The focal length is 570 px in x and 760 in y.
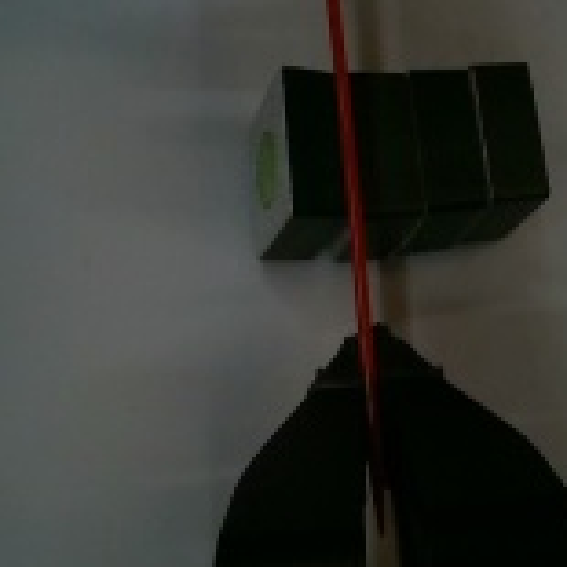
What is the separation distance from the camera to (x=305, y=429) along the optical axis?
9.8 centimetres

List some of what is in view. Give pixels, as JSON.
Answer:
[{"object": "knife", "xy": [349, 151]}, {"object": "roll", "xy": [433, 159]}]

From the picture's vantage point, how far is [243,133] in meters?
0.189

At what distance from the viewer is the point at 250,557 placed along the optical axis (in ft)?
0.243

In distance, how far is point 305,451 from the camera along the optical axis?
0.093 meters

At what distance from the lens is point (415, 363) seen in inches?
4.57
